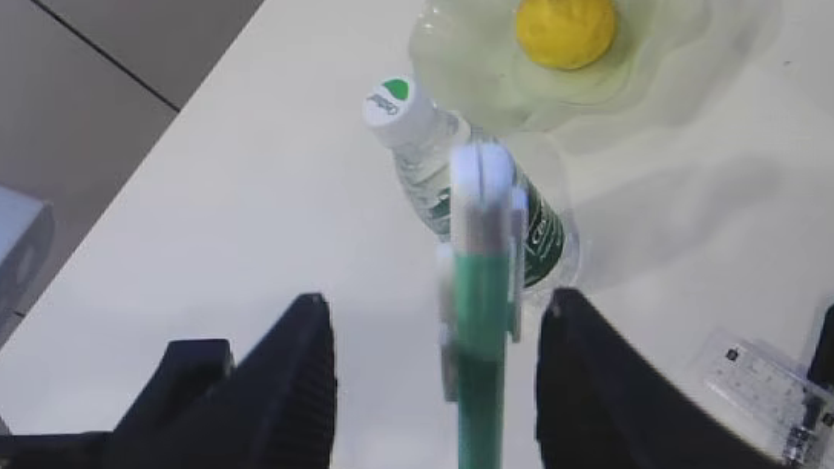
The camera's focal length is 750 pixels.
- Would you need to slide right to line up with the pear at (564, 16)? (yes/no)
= Yes
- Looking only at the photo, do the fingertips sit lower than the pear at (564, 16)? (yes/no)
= Yes
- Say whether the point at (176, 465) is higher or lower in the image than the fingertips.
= Lower
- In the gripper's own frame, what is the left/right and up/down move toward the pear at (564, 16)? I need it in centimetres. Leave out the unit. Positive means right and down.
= 9.9, 5.2
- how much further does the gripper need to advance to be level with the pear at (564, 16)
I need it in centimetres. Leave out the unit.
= 40.0
